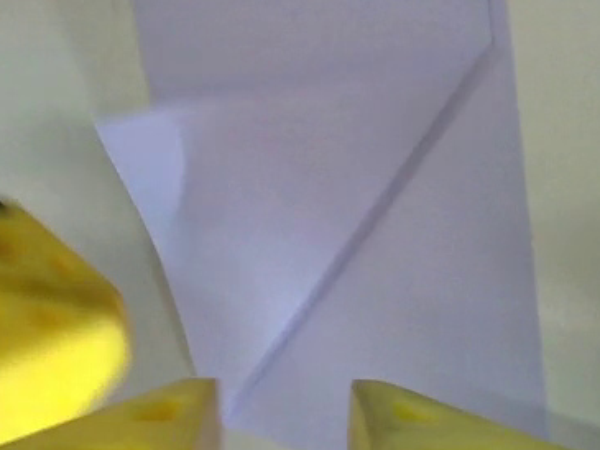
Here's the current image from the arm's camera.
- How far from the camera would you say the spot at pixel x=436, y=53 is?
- 11.2 cm
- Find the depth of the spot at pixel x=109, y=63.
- 18.3 cm
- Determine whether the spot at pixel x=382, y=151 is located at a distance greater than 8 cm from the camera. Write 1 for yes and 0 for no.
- 1
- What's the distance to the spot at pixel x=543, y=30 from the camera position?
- 9.9 cm
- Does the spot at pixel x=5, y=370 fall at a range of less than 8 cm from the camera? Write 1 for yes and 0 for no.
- 0
